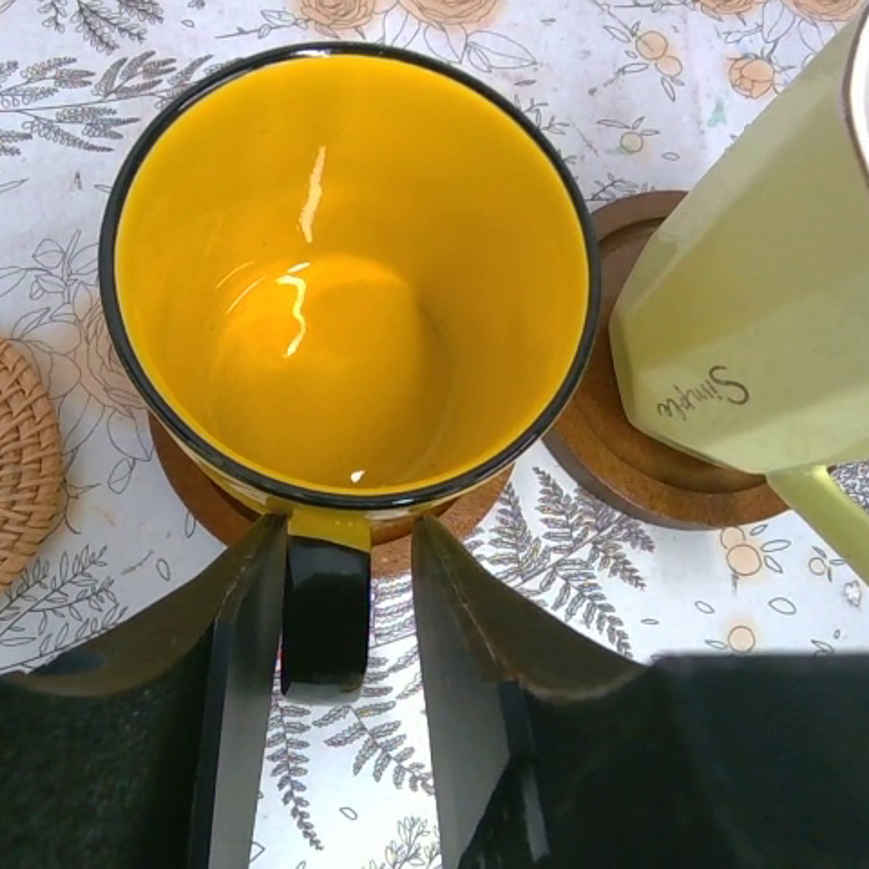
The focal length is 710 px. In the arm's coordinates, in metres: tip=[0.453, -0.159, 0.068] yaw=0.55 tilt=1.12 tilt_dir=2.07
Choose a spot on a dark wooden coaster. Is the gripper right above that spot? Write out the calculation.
Dark wooden coaster: at (643, 478)
Where the gripper would land: (346, 531)
Error right in the image ~ 0.091 m
Error up in the image ~ 0.023 m
Image right, in the arm's axes = (cos(yaw), sin(yaw)) = (cos(0.55), sin(0.55)) = (0.853, 0.523)
Image up, in the arm's axes = (-sin(yaw), cos(yaw)) = (-0.523, 0.853)
Move = error right * image right + error up * image up = 0.091 * (0.853, 0.523) + 0.023 * (-0.523, 0.853) = (0.066, 0.067) m
Target = tip + move = (0.453, -0.159) + (0.066, 0.067) = (0.519, -0.092) m
Length of the move = sqrt(0.066**2 + 0.067**2) = 0.094 m
Lined up (within 0.02 m)? 0.094 >= 0.02, so no
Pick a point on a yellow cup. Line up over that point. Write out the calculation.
Yellow cup: at (350, 261)
Where the gripper would land: (346, 531)
Error right in the image ~ 0.002 m
Error up in the image ~ 0.072 m
Image right, in the arm's axes = (cos(yaw), sin(yaw)) = (cos(0.55), sin(0.55)) = (0.853, 0.523)
Image up, in the arm's axes = (-sin(yaw), cos(yaw)) = (-0.523, 0.853)
Move = error right * image right + error up * image up = 0.002 * (0.853, 0.523) + 0.072 * (-0.523, 0.853) = (-0.036, 0.062) m
Target = tip + move = (0.453, -0.159) + (-0.036, 0.062) = (0.417, -0.097) m
Length of the move = sqrt((-0.036)**2 + 0.062**2) = 0.072 m
Lined up already (within 0.02 m)? 0.072 >= 0.02, so no
